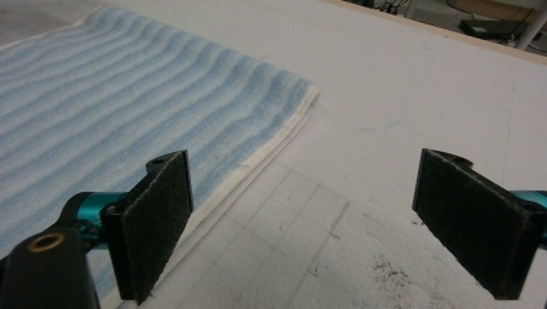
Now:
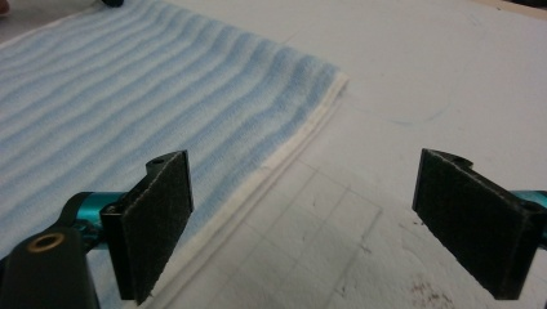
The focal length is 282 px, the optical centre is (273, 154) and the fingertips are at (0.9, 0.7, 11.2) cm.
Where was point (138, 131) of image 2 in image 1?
[126, 135]
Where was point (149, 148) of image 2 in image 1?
[136, 149]
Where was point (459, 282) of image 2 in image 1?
[414, 260]
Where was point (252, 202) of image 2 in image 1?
[233, 197]
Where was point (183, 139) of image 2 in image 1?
[169, 142]
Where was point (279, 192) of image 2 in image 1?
[258, 188]
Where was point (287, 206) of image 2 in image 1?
[265, 200]
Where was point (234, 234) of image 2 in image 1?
[216, 225]
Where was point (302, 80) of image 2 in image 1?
[278, 92]
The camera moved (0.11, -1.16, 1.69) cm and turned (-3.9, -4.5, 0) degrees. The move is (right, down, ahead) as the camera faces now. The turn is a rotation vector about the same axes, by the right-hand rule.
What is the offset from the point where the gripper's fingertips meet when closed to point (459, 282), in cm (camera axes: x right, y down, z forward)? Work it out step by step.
Match in image 1: (414, 260)
Lens distortion: small
With the camera's turn undone = (414, 260) rotated by (3.9, 4.5, 0) degrees = (439, 243)
Parallax in y = 243 - 282 = -39 px
Pixels from centre = 243 - 154 = 89 px
Depth = (focal length * move down - pixels from centre * move ahead) / parallax = (282 * (-1.16) - 89 * 1.69) / (-39) = (-327.12 - 150.41) / (-39) = -477.53 / (-39) = 12.2 cm
Right of the camera: about 8.2 cm
Down from the camera: about 5.7 cm
From the fingertips = (right, down, depth) - fingertips = (8.2, 5.7, 12.2) - (0.9, 0.7, 11.2) = (7.3, 5.0, 1.0) cm
Is that point where the fingertips would close? no
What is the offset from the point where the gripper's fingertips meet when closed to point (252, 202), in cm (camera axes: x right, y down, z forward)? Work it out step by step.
Match in image 1: (233, 197)
Lens distortion: small
With the camera's turn undone = (233, 197) rotated by (3.9, 4.5, 0) degrees = (256, 177)
Parallax in y = 177 - 202 = -25 px
Pixels from centre = 177 - 154 = 23 px
Depth = (focal length * move down - pixels from centre * move ahead) / parallax = (282 * (-1.16) - 23 * 1.69) / (-25) = (-327.12 - 38.87) / (-25) = -365.99 / (-25) = 14.6 cm
Right of the camera = (x - centre x) * depth / focal length = (252 - 273) * 14.6 / 282 = -1.1 cm
Down from the camera = (y - centre y) * depth / focal length = (202 - 154) * 14.6 / 282 = 2.5 cm
From the fingertips = (right, down, depth) - fingertips = (-1.1, 2.5, 14.6) - (0.9, 0.7, 11.2) = (-2.0, 1.8, 3.4) cm
Is that point where the fingertips would close? no
